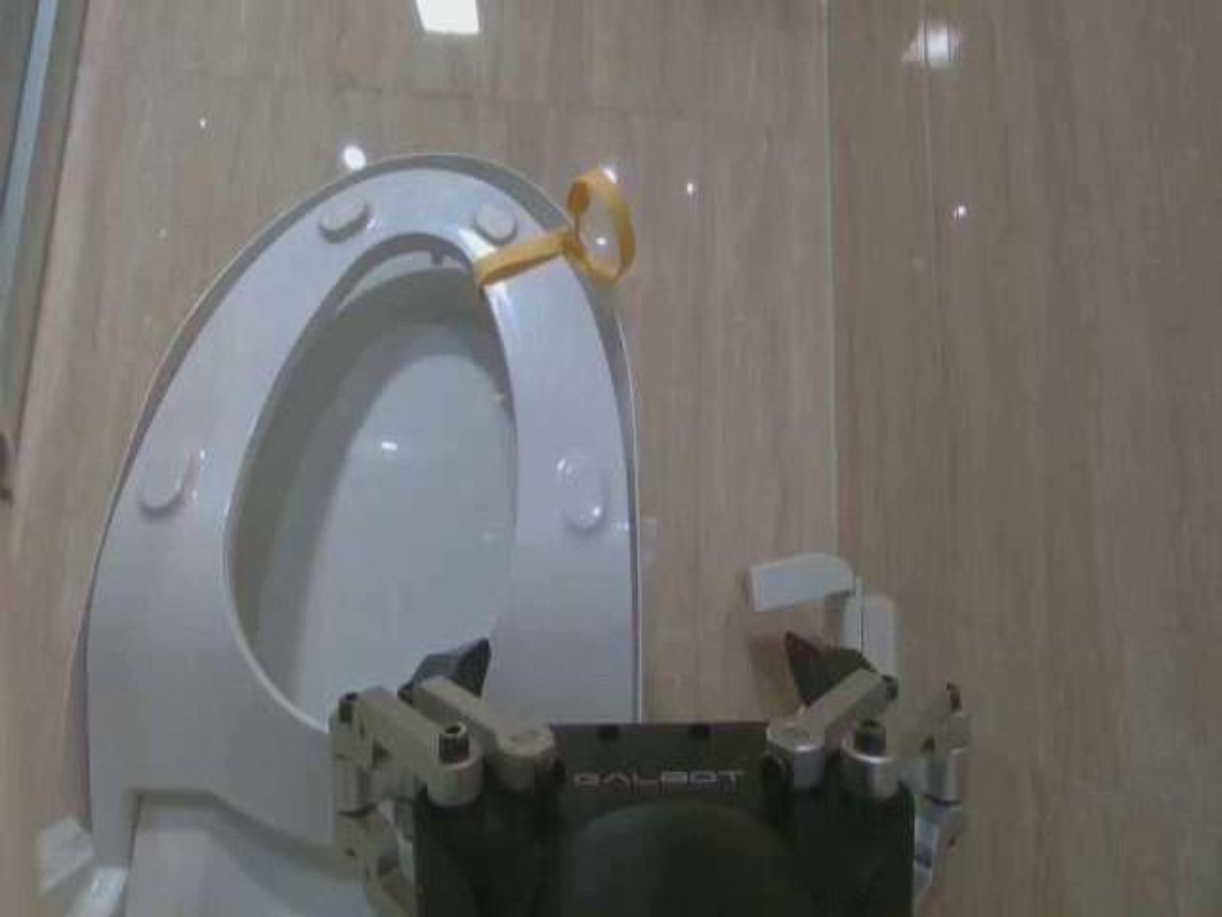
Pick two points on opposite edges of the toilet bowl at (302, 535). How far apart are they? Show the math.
Actual size ~ 35.9 cm
Edges: (105, 535), (634, 535)
Size in pixels = 634 - 105 = 529 px
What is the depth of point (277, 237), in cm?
54.0
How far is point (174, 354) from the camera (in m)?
0.490
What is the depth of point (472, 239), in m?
0.522
